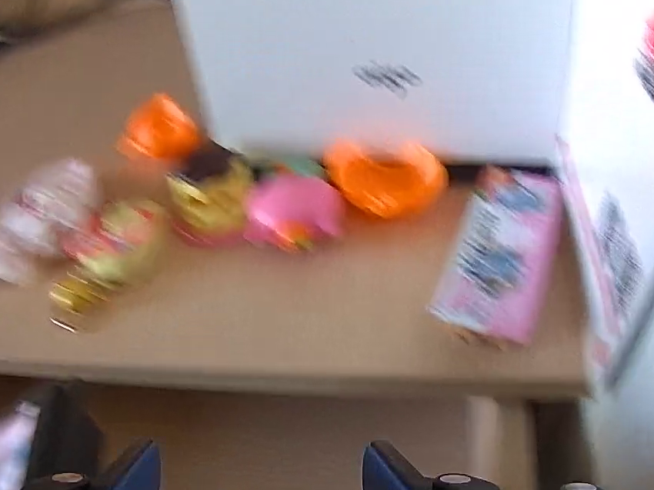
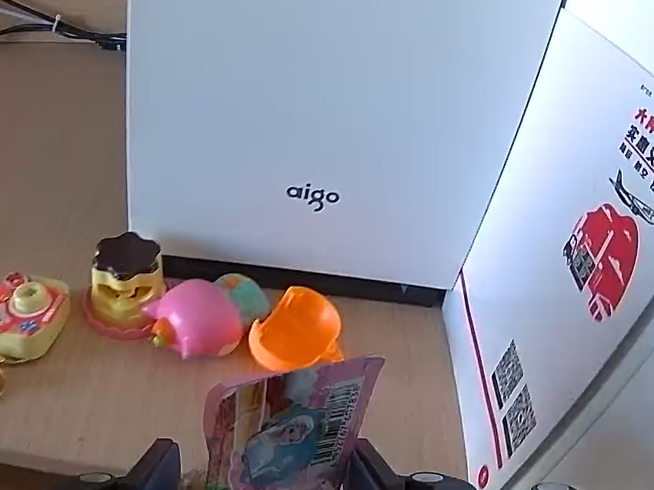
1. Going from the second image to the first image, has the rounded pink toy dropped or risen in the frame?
Risen.
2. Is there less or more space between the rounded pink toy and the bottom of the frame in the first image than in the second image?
More.
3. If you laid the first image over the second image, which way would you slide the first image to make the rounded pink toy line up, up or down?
Down.
